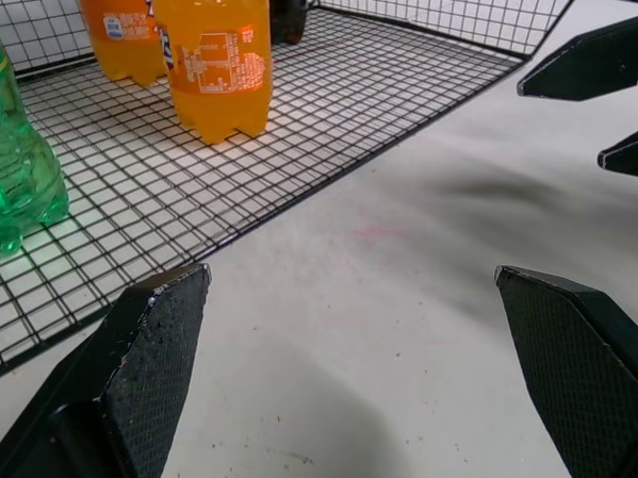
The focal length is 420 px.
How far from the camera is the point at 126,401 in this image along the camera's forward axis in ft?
0.20

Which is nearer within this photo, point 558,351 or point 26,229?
point 558,351

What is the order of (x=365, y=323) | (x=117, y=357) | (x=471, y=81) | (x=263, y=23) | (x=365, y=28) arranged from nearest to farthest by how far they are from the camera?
1. (x=117, y=357)
2. (x=365, y=323)
3. (x=263, y=23)
4. (x=471, y=81)
5. (x=365, y=28)

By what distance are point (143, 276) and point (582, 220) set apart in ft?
0.68

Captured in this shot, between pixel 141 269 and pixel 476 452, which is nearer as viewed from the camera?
pixel 476 452

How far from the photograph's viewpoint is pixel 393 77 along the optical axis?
337mm

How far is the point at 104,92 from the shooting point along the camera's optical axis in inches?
11.93

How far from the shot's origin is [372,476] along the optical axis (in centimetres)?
11.7

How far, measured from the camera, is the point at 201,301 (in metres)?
0.10

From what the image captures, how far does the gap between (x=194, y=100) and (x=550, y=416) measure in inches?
8.60

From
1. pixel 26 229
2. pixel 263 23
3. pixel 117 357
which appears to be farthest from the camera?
pixel 263 23

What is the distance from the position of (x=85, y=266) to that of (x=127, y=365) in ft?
0.44

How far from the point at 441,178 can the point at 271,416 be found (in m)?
0.16

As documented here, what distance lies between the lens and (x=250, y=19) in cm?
21.5

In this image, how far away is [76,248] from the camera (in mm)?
185

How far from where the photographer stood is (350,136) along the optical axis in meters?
0.26

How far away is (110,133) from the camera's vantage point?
0.26m

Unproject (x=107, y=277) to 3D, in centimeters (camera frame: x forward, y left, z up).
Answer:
(17.2, 8.8, -1.6)

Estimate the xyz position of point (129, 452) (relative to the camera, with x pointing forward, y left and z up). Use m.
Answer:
(0.061, 0.028, -0.032)

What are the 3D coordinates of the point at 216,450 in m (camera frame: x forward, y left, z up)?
(0.120, 0.030, -0.062)

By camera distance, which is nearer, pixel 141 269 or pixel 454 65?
pixel 141 269

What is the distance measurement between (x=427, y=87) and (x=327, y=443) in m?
0.28
